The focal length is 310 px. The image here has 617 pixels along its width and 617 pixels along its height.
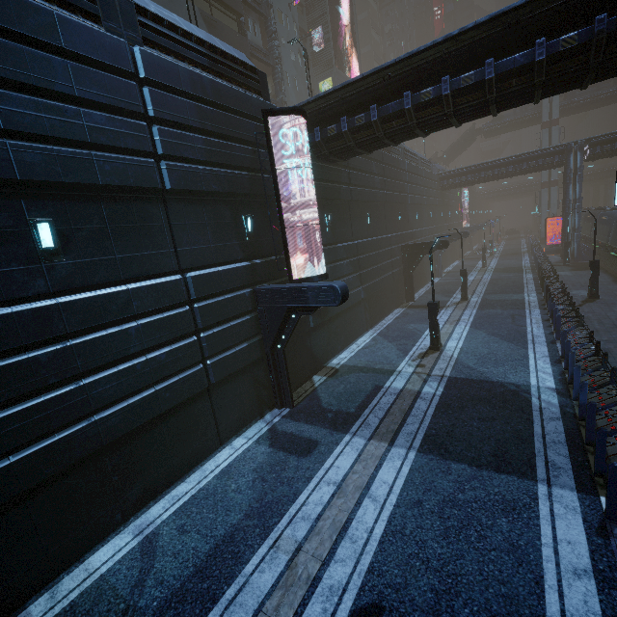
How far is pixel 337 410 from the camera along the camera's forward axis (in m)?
11.7

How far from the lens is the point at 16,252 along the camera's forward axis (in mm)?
6227

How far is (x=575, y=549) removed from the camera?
19.1 ft

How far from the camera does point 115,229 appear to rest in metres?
7.75

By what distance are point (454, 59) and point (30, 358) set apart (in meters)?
14.7

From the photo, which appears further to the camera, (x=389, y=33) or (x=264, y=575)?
(x=389, y=33)

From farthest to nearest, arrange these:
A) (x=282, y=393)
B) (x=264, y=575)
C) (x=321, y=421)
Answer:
(x=282, y=393) → (x=321, y=421) → (x=264, y=575)

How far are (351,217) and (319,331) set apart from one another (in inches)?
298

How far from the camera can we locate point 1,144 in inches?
232

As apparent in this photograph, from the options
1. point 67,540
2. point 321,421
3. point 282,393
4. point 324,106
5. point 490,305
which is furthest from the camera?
point 490,305

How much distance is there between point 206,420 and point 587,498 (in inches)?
392

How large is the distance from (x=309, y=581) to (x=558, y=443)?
24.3ft

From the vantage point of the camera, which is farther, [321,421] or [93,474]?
[321,421]

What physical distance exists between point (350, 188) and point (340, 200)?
1.56 meters

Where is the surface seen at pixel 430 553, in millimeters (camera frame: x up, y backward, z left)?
(-4856, -6105, -2414)

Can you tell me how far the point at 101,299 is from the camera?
24.0 ft

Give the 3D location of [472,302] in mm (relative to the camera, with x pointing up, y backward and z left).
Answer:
(480, -23641, -12596)

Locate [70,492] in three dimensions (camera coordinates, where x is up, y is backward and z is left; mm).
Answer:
(-4146, -6965, 5365)

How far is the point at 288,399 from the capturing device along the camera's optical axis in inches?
480

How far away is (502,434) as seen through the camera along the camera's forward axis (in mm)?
9094

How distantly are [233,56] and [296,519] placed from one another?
15.0 meters

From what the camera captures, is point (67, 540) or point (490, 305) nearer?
point (67, 540)

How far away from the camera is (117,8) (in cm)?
800
